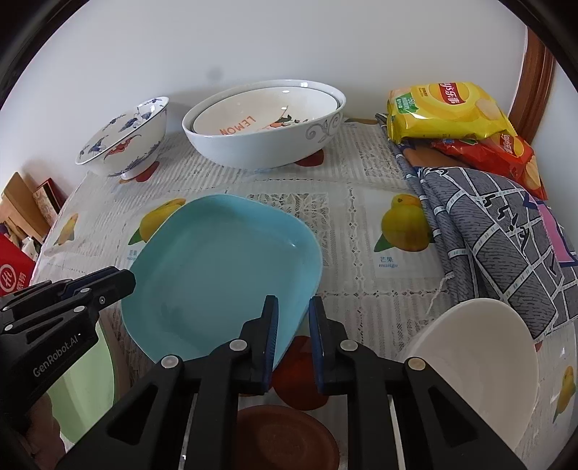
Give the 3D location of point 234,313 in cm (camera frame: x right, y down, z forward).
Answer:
(-4.3, 4.8, 15.3)

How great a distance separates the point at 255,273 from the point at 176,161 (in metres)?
0.234

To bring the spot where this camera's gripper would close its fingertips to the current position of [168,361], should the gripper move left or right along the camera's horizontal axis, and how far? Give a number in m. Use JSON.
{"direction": "left", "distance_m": 0.045}

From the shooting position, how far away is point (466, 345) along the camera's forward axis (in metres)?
0.097

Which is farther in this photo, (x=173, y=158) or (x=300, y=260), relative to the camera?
(x=173, y=158)

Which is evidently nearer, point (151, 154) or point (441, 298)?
point (441, 298)

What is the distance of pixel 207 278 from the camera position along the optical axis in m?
0.166

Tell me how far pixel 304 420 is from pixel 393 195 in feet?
0.686

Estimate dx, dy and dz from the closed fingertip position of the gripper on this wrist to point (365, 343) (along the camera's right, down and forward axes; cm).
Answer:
(4.9, 3.1, 1.1)

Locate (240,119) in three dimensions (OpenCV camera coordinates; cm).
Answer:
(-8.0, -18.9, 28.5)

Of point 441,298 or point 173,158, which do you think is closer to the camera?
point 441,298

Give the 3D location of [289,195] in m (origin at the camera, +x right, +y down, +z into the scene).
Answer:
(-0.005, -0.051, 0.216)

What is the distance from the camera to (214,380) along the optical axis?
5.7 cm

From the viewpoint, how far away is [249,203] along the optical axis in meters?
0.176

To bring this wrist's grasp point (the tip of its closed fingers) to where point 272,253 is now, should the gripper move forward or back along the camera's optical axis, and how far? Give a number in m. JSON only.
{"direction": "forward", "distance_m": 0.044}

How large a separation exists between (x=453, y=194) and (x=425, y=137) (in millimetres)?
129

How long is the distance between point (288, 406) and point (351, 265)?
0.116m

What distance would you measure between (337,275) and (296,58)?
0.328 meters

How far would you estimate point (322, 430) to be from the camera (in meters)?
0.088

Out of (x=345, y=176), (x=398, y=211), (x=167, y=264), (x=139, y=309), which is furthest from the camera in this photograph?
(x=345, y=176)

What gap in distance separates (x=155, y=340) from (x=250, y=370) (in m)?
0.108

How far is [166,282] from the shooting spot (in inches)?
6.35

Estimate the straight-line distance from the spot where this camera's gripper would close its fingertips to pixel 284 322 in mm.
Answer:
24

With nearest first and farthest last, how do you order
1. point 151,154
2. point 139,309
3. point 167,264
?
point 139,309 < point 167,264 < point 151,154

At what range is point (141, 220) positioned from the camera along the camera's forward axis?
0.211 metres

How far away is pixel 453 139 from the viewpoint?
221 mm

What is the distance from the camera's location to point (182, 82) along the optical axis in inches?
10.70
